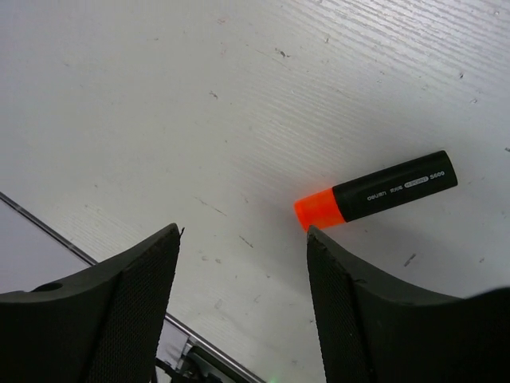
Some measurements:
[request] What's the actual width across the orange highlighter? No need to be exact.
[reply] 26 mm.
